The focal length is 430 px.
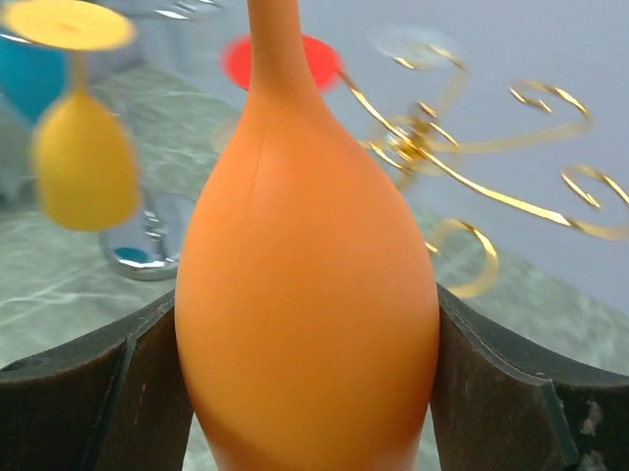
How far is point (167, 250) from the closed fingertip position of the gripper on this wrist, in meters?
0.49

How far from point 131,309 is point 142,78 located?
0.54 metres

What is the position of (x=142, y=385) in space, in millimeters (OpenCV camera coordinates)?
(-37, 32, 92)

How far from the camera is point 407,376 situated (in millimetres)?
95

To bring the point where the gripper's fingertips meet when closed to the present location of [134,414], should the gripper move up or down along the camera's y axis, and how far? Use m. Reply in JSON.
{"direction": "down", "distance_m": 0.019}

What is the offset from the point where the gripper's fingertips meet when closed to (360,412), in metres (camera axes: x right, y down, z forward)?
(0.009, 0.020, -0.059)

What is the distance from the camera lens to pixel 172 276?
571 millimetres

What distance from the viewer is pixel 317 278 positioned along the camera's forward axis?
0.271 ft

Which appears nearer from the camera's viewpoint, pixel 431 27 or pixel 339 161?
pixel 339 161

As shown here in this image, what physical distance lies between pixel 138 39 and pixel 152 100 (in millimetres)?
190

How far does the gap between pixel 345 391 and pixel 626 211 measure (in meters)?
0.56

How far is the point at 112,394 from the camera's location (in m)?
0.08

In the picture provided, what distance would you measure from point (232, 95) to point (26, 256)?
1.472 ft

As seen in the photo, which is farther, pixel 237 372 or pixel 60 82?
pixel 60 82

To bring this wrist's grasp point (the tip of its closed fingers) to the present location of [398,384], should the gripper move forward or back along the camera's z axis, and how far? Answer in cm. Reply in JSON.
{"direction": "back", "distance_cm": 5.6}

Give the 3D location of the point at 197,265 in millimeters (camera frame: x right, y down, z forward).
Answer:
(-25, 6, 91)

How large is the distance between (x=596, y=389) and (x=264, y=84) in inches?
2.76

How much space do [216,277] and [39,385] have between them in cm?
3.5

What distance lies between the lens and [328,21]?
2.003 feet

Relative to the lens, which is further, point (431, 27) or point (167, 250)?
point (167, 250)

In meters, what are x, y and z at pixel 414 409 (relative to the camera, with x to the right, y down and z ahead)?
(0.024, 0.042, 0.102)

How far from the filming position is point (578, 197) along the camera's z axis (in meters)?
0.53

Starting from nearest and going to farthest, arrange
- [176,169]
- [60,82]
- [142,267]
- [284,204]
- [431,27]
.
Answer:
[284,204] → [60,82] → [431,27] → [142,267] → [176,169]

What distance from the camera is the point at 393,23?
552 mm

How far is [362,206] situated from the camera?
86mm

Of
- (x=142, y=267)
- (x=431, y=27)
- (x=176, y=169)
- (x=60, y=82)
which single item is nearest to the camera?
(x=60, y=82)

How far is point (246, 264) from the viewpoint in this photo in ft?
0.28
